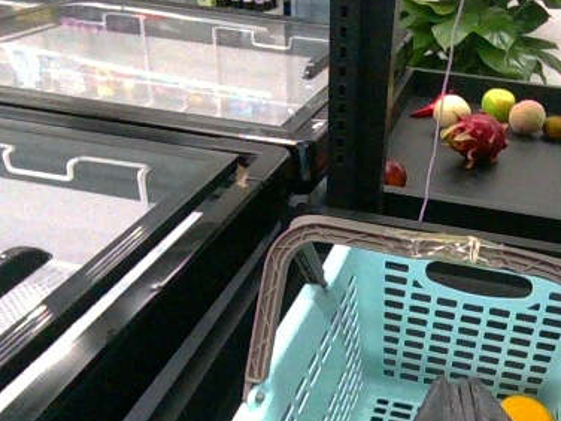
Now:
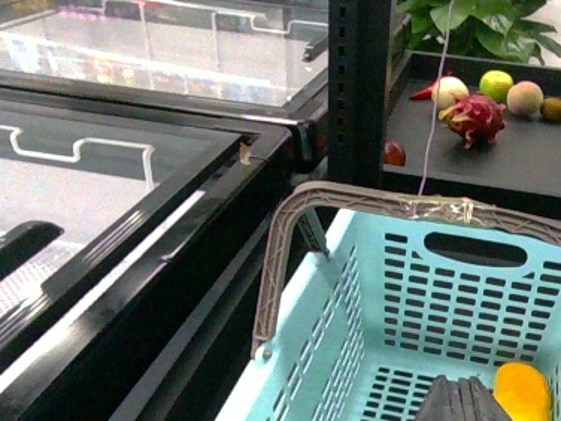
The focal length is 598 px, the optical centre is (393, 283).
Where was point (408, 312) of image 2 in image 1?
[408, 343]
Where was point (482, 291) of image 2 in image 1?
[485, 322]
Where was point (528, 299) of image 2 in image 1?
[533, 331]
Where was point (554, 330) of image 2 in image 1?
[559, 363]
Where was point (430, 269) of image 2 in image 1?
[432, 299]
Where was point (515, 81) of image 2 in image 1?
[517, 99]
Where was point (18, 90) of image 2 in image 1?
[14, 107]
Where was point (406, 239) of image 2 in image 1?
[407, 268]
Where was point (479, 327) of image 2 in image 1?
[482, 359]
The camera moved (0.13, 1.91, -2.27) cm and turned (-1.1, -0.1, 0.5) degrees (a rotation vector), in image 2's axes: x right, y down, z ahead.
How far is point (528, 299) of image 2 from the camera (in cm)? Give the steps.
Match in image 1: (533, 331)
Lens distortion: small
Without the rotation = (533, 331) rotated by (1.1, 0.1, -0.5) degrees = (534, 318)
Shift in y = 318 - 299 = 19 px
Pixels from centre = 318 - 283 = 35 px
Depth = (focal length × move down - pixels from centre × move ahead) / shift = (598 × 1.91 - 35 × (-2.27)) / 19 = (1142.18 - (-79.45)) / 19 = 1221.63 / 19 = 64.3 cm
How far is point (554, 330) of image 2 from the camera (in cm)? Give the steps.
Match in image 1: (559, 363)
Lens distortion: small
Without the rotation = (559, 363) rotated by (1.1, 0.1, -0.5) degrees = (560, 350)
Shift in y = 350 - 330 = 20 px
Pixels from centre = 350 - 283 = 67 px
Depth = (focal length × move down - pixels from centre × move ahead) / shift = (598 × 1.91 - 67 × (-2.27)) / 20 = (1142.18 - (-152.09)) / 20 = 1294.27 / 20 = 64.7 cm
